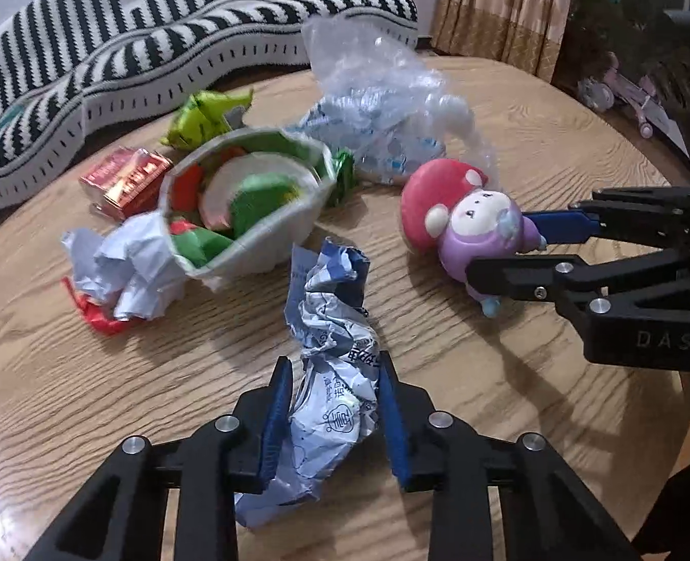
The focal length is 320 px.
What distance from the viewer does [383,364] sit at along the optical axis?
0.346 ft

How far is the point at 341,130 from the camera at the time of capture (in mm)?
184

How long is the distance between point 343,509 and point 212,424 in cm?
7.5

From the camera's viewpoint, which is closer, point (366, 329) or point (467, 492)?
point (467, 492)

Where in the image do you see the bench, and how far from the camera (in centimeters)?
[558,122], 30.3 centimeters

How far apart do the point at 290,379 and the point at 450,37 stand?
7.680 ft

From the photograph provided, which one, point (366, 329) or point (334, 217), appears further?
point (334, 217)

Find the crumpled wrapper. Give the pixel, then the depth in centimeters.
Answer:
(329,363), 10.2 centimeters

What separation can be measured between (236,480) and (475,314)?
0.454ft

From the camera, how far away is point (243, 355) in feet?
0.47

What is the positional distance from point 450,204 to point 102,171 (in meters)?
0.27

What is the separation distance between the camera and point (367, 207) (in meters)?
0.20

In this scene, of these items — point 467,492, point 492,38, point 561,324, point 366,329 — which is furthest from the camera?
point 492,38

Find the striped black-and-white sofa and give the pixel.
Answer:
(124, 46)

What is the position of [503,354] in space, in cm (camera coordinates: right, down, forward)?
(8.2, 3.7, 14.4)

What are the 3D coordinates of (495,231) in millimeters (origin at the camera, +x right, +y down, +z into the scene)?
(66, -21, 125)

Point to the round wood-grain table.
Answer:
(48, 389)

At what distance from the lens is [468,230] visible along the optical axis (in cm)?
12.8

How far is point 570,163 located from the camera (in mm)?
249

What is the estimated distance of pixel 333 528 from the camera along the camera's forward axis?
10.1 centimetres

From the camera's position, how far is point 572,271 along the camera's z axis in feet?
0.28
